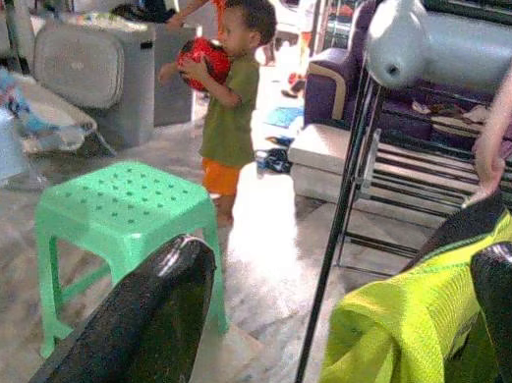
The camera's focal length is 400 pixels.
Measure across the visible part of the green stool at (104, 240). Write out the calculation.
Actual size ≈ 37.4 cm
Edges: (39, 277), (202, 187)
Apparent size = √((202 − 39)² + (277 − 187)²) = 186 px
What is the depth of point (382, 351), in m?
0.156
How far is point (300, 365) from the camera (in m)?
0.804
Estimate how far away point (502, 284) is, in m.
0.088
